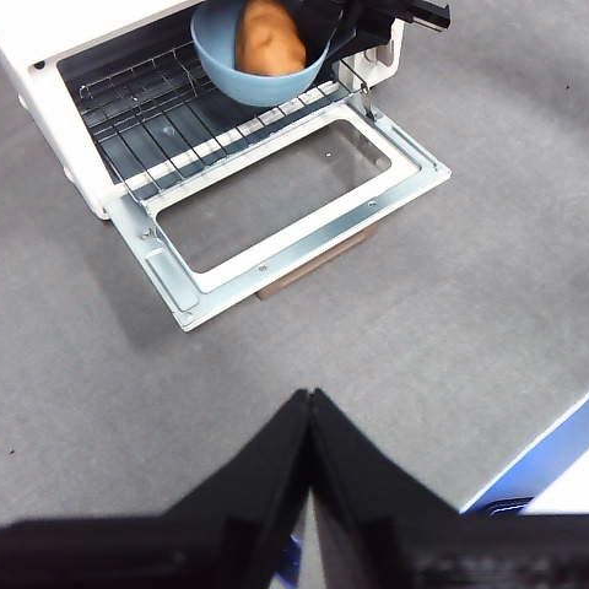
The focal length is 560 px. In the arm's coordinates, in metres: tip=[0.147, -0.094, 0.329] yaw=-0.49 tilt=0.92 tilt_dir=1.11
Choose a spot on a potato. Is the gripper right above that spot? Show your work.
Potato: pixel (266, 36)
Spot straight below the gripper: (329, 582)
Error right in the picture ≈ -0.042 m
Error up in the picture ≈ 0.402 m
Picture right, in the arm's axes = (cos(yaw), sin(yaw)) = (cos(-0.49), sin(-0.49)) = (0.882, -0.471)
Picture up, in the arm's axes = (-sin(yaw), cos(yaw)) = (0.471, 0.882)
Move = error right × picture right + error up × picture up = -0.042 × (0.882, -0.471) + 0.402 × (0.471, 0.882) = (0.152, 0.374) m
New position = tip + move = (0.147, -0.094) + (0.152, 0.374) = (0.299, 0.280) m
Length of the move = √(0.152² + 0.374²) = 0.404 m
Lined up (within 0.02 m)? 0.404 ≥ 0.02, so no
